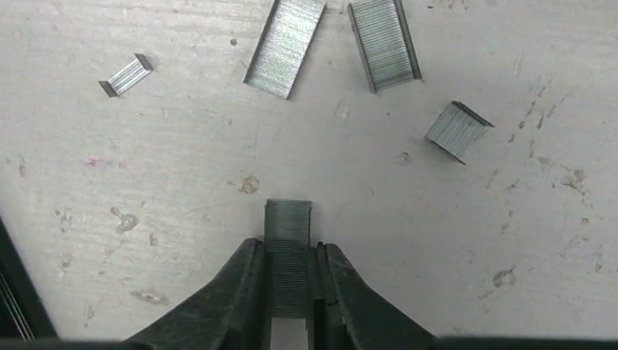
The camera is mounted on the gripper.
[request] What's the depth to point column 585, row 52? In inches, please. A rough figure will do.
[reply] Roughly 6 in.
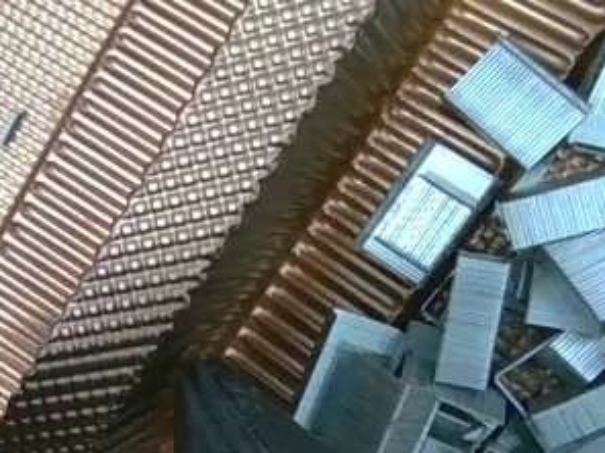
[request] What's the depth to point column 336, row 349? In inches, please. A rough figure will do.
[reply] Roughly 6 in.
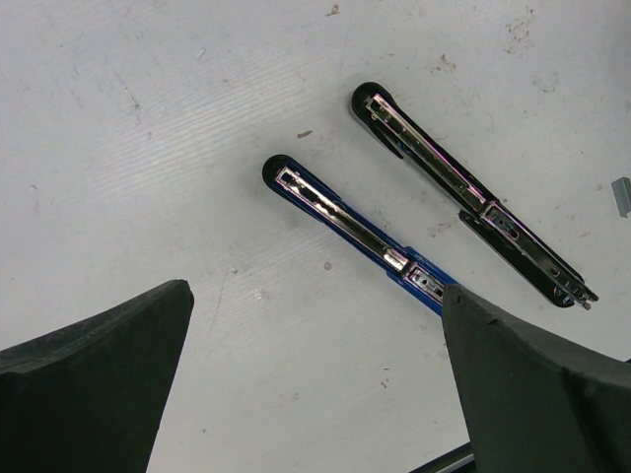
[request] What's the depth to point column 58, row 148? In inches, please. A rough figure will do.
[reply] Roughly 12 in.
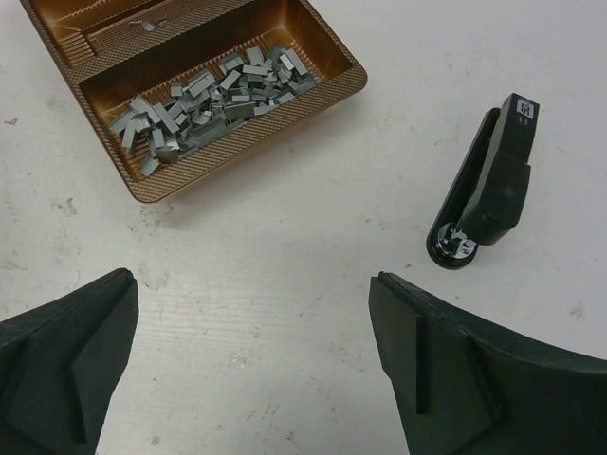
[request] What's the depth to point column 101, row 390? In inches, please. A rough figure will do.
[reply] Roughly 4 in.
